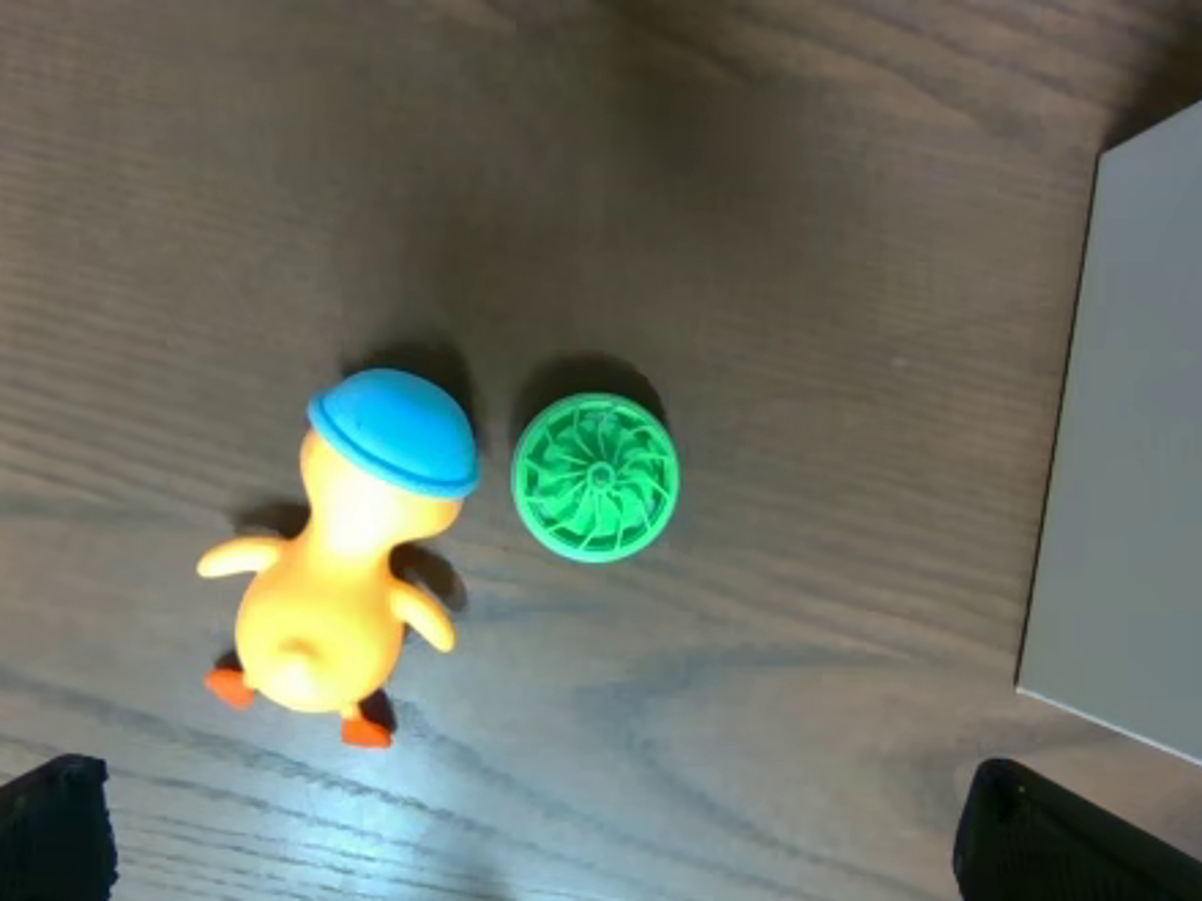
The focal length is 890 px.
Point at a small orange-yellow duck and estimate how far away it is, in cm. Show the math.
Pixel: (331, 610)
Opposite edges: (266, 695), (457, 405)
Span in the image = sqrt((457 - 266)**2 + (695 - 405)**2) = 347 px
True span ~ 9.9 cm
Distance from the camera = focal length * true span / span in the image = 890 * 9.9 / 347 = 25.4 cm
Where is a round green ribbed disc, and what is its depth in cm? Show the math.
Pixel: (599, 462)
Opposite edges: (595, 394), (595, 561)
Span in the image = 561 - 394 = 167 px
True span ~ 5.1 cm
Distance from the camera = focal length * true span / span in the image = 890 * 5.1 / 167 = 27.2 cm
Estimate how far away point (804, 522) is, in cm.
29.9
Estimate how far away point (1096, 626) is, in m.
0.266
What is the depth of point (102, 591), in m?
0.291
